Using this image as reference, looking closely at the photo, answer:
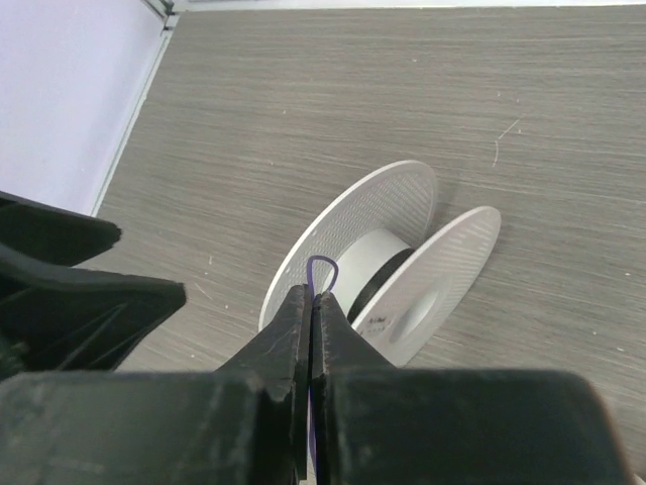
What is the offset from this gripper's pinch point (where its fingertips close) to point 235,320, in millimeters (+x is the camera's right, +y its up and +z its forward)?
(-100, -73, 368)

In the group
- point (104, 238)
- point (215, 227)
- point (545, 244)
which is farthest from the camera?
point (215, 227)

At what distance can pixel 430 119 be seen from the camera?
0.485m

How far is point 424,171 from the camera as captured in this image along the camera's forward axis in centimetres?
33.4

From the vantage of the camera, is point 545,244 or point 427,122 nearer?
point 545,244

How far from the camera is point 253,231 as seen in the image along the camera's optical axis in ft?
1.773

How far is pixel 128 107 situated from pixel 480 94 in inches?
21.54

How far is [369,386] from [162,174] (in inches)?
25.74

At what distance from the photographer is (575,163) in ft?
1.351

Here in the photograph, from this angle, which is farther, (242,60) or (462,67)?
(242,60)

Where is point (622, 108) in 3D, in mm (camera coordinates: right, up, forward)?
(282, 126, 409)

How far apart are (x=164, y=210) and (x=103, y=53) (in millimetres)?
315

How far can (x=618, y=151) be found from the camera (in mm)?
400

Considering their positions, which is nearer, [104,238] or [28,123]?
[104,238]

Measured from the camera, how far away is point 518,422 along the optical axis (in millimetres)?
32

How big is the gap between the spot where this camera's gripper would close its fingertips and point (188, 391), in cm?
11.6

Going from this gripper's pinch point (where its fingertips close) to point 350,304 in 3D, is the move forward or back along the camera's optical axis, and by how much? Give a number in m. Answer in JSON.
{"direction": "forward", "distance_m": 0.167}

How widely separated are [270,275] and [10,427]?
1.590ft

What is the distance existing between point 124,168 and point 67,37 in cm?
21.3

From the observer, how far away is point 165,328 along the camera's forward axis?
55.5cm

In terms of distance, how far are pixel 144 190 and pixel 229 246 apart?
0.187m

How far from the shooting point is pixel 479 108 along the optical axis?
465mm

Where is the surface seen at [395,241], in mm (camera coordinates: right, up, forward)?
(54, 0, 330)

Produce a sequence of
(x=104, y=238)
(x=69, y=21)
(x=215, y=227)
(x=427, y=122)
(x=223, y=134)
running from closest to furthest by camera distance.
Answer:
(x=104, y=238), (x=427, y=122), (x=215, y=227), (x=223, y=134), (x=69, y=21)

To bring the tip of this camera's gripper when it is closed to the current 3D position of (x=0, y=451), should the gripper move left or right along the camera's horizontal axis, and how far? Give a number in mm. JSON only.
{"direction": "left", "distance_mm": 20}

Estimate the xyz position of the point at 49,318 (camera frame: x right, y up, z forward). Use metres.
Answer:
(-0.106, -0.030, 0.167)

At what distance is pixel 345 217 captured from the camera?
298mm
